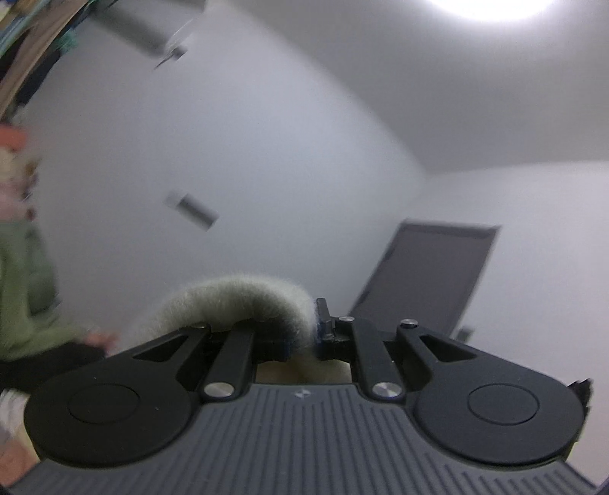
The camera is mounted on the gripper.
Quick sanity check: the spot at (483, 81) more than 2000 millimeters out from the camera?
no
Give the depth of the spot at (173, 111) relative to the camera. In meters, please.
1.590 meters
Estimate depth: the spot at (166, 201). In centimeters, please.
165.1 centimeters
